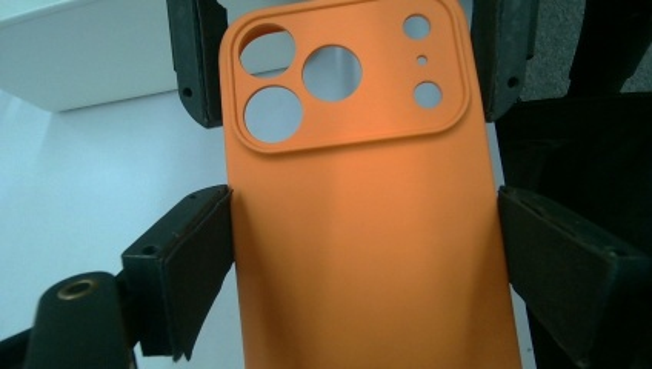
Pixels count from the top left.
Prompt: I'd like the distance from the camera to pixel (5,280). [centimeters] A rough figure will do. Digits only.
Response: 25

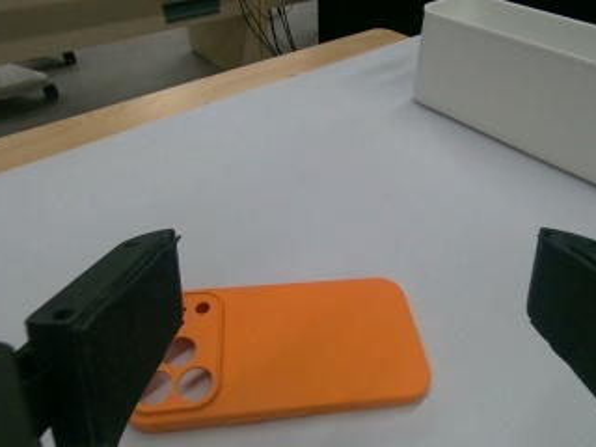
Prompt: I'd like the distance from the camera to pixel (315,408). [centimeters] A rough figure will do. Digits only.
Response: 19

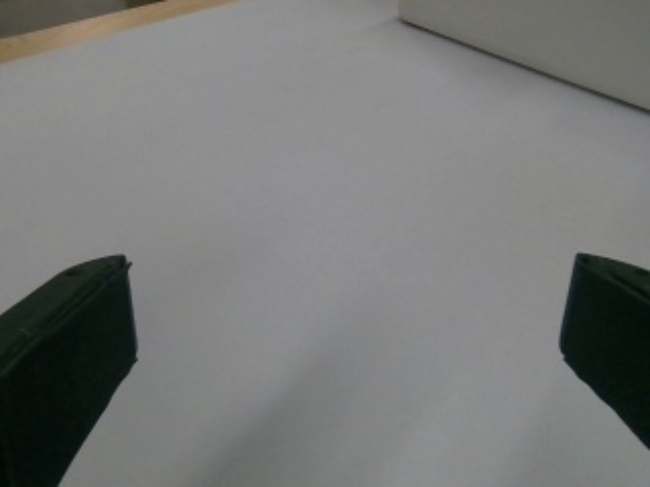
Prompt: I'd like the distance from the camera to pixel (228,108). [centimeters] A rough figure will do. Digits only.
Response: 29

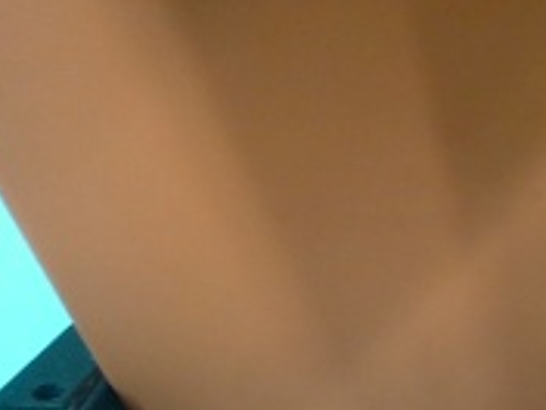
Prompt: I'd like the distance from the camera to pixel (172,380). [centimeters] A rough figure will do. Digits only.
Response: 7

